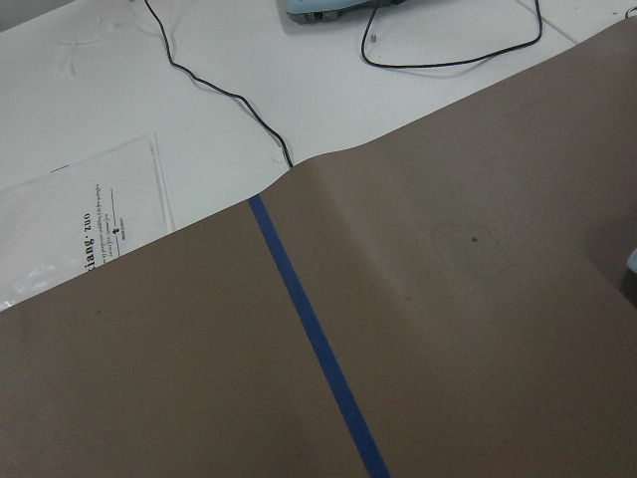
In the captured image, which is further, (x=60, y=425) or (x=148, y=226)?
(x=148, y=226)

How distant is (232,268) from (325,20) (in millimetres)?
453

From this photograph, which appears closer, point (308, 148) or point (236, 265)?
point (236, 265)

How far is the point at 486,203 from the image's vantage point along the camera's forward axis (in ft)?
1.040

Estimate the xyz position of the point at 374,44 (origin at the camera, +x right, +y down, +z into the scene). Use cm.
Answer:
(7.1, -25.3, 59.3)

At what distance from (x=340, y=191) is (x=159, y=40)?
1.658ft

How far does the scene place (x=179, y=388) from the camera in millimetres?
289

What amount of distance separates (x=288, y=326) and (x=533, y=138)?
8.78 inches

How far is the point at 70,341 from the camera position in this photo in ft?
1.057

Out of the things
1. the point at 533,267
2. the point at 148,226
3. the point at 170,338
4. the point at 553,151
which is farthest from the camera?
the point at 148,226

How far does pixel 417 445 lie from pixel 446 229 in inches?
5.44

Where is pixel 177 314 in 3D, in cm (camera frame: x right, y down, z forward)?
(-9.7, 5.0, 31.7)

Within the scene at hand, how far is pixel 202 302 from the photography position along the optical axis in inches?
12.54

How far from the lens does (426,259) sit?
0.303m

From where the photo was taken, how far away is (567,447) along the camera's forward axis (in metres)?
0.233

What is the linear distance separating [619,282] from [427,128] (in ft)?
0.560

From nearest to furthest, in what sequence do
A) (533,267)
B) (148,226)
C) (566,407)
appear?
1. (566,407)
2. (533,267)
3. (148,226)

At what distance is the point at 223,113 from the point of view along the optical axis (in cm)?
57.9

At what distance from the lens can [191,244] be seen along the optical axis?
346mm

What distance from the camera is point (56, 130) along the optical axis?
2.036ft

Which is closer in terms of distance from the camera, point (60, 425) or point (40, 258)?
point (60, 425)

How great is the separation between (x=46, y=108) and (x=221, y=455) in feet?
1.961

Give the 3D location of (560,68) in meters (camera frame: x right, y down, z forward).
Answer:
(0.193, -0.139, 0.369)
